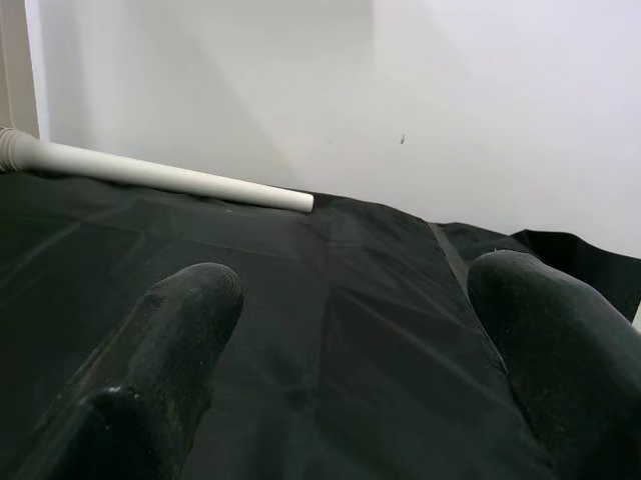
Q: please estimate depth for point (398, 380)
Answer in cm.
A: 23.4 cm
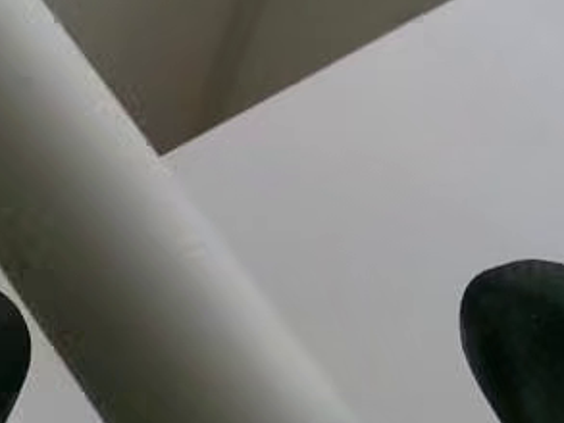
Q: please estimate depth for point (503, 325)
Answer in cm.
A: 9.7 cm
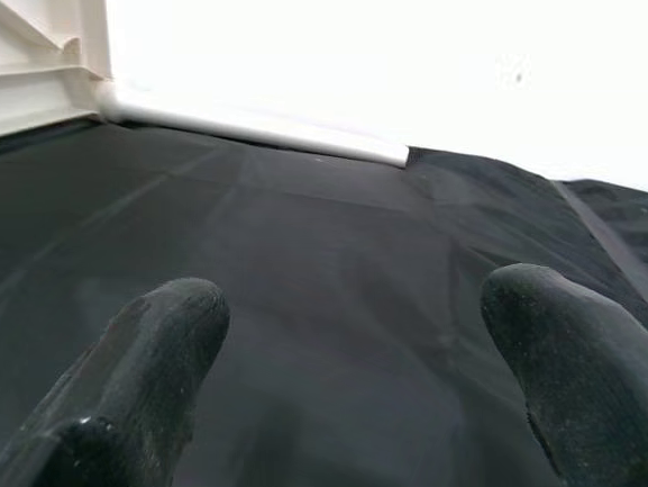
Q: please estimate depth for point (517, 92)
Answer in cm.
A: 51.7 cm
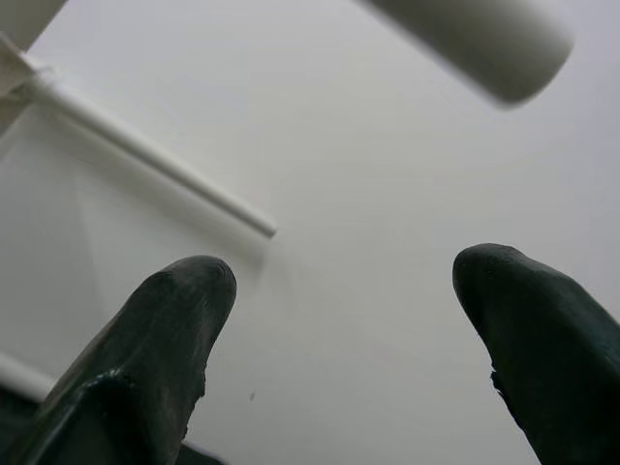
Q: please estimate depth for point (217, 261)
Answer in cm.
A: 9.6 cm
